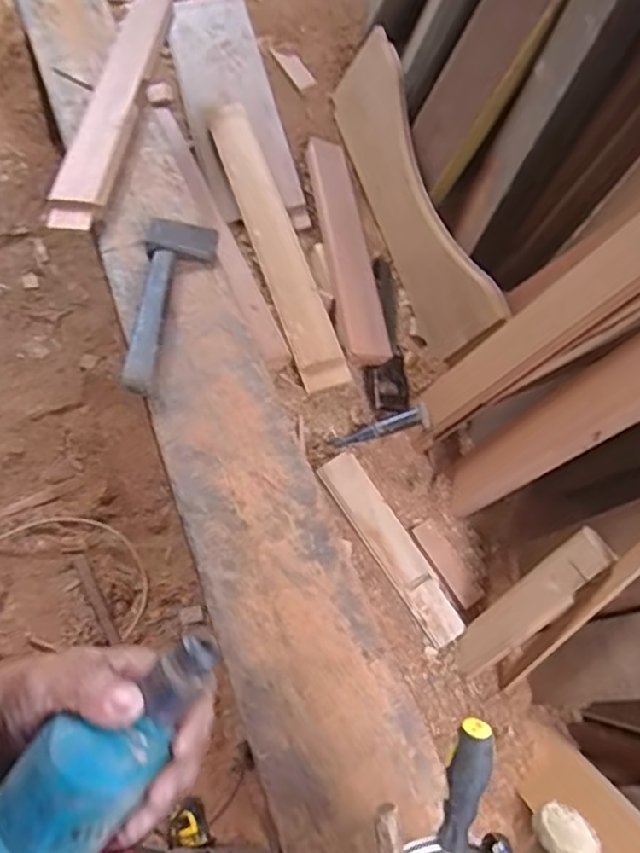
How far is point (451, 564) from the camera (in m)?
1.162
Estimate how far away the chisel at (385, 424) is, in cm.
120.1
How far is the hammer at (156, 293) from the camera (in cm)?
101.2
